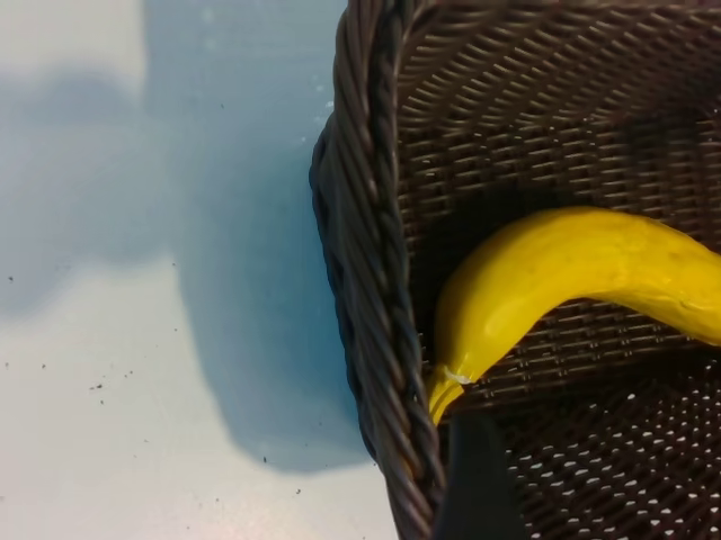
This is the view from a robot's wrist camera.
The camera depth at the spot at (216, 186) is 153mm.
The spot at (389, 137) sits 109mm from the camera.
The spot at (383, 203) has a depth from the camera of 108mm.
Measured from the camera, the spot at (647, 155) is 178mm away.
